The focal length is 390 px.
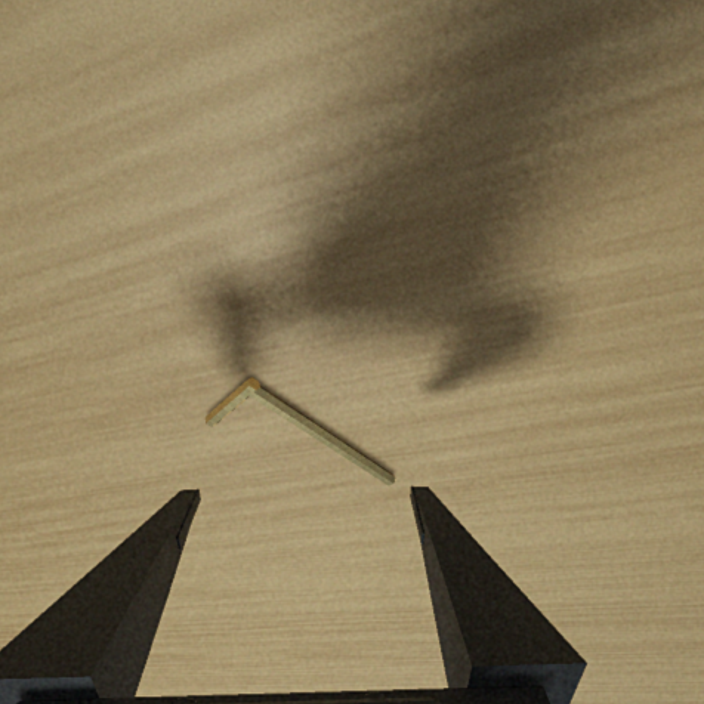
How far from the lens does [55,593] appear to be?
0.32 meters

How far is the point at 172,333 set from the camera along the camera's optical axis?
0.14 metres

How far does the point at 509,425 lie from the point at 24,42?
19.5 centimetres

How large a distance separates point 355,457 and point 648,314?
0.404 feet

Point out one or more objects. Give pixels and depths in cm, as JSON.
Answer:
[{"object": "hex key", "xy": [300, 420], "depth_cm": 16.5}]

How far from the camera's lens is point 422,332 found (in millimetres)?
139

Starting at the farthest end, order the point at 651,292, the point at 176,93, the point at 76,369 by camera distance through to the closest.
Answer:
the point at 76,369 → the point at 651,292 → the point at 176,93

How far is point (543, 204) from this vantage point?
0.11 m

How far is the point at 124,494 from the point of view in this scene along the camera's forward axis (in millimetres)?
217

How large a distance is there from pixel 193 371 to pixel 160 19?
111mm

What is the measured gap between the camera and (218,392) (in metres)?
0.16

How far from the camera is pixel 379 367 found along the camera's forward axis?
0.493ft

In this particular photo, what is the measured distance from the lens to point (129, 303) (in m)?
0.14

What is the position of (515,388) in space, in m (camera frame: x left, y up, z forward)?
(-0.063, -0.014, 0.153)

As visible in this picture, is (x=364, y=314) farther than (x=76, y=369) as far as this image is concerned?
No

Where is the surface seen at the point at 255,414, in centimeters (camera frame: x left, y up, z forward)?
(4.3, -2.8, 17.1)

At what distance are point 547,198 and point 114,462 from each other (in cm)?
22.0
